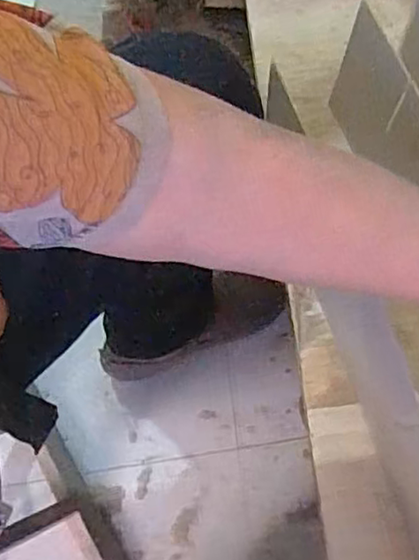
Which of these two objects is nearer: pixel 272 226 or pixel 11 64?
pixel 11 64

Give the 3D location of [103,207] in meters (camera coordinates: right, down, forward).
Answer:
(-0.041, -0.029, 0.253)

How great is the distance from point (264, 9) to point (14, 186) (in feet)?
1.362

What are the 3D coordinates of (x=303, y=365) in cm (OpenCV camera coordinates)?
(7.1, 6.3, 46.9)

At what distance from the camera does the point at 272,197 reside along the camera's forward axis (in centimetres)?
27.6

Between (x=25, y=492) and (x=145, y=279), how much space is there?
0.296m

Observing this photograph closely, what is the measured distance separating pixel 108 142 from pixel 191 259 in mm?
84

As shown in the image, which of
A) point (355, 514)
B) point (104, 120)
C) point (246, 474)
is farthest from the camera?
point (246, 474)

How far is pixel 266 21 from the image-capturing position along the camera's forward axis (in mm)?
553

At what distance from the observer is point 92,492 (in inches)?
30.57

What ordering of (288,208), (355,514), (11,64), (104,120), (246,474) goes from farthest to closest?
(246,474), (355,514), (288,208), (104,120), (11,64)

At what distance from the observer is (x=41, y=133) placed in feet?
0.716

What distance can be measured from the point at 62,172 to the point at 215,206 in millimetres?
72

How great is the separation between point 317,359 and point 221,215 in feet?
0.732

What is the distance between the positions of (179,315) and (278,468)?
8.79 inches

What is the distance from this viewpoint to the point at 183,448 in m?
0.785

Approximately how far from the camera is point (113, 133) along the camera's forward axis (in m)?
0.237

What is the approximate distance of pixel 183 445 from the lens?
0.786 meters

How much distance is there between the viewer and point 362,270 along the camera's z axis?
0.296 m

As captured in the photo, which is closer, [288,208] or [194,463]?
[288,208]

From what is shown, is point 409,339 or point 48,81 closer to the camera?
point 48,81

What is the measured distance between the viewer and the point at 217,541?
75.5 centimetres

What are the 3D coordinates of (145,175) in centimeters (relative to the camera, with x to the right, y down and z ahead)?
(-2.5, -4.3, 25.4)
